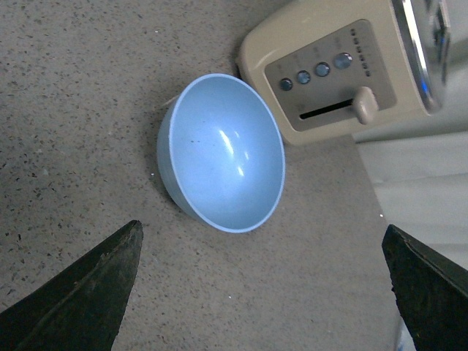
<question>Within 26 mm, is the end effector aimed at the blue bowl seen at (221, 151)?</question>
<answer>no</answer>
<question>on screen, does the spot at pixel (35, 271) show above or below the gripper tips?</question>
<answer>below</answer>
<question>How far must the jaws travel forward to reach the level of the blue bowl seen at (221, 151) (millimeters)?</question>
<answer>196 mm</answer>
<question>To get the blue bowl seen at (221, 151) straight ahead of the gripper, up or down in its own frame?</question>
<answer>down</answer>
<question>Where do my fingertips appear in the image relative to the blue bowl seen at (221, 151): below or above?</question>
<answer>below</answer>
